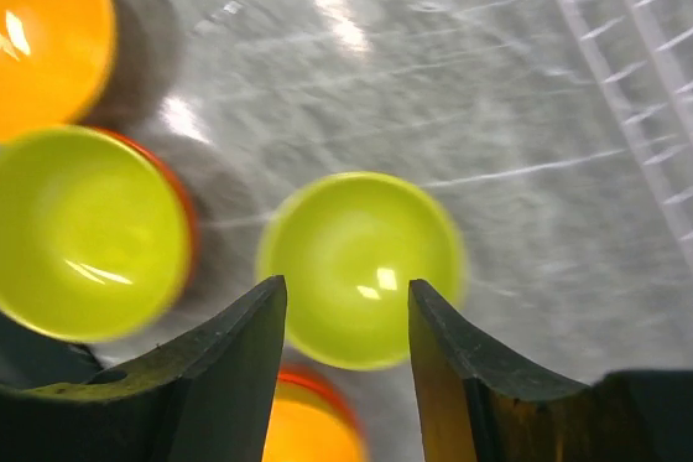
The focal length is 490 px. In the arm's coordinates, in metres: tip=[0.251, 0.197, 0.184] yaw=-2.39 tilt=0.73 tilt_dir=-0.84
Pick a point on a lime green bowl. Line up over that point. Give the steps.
Lime green bowl: at (357, 235)
Going straight down, the gripper lands at: (350, 221)
Error right in the picture ≈ 0.005 m
Error up in the picture ≈ -0.010 m
Picture right, in the arm's axes = (cos(yaw), sin(yaw)) = (cos(-2.39), sin(-2.39)) = (-0.731, -0.683)
Picture up, in the arm's axes = (-sin(yaw), cos(yaw)) = (0.683, -0.731)
Move = error right * picture right + error up * picture up = 0.005 * (-0.731, -0.683) + (-0.010) * (0.683, -0.731) = (-0.010, 0.004) m
New position = tip + move = (0.251, 0.197) + (-0.010, 0.004) = (0.241, 0.201) m
Length of the move = sqrt((-0.010)^2 + 0.004^2) = 0.011 m
Already lined up (within 0.02 m)? 0.011 < 0.02, so yes
